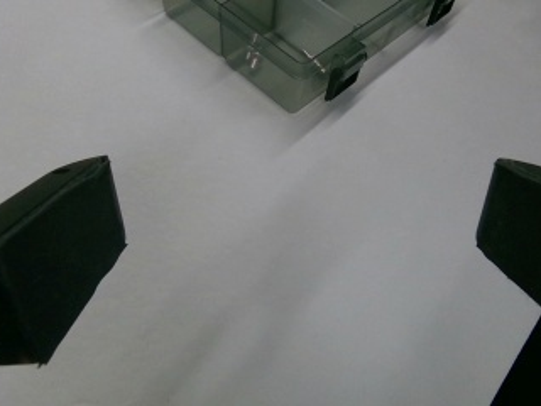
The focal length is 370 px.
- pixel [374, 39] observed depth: 0.233m
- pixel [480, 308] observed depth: 0.178m
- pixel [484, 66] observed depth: 0.263m
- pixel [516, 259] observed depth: 0.078m
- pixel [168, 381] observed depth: 0.151m
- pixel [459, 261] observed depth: 0.189m
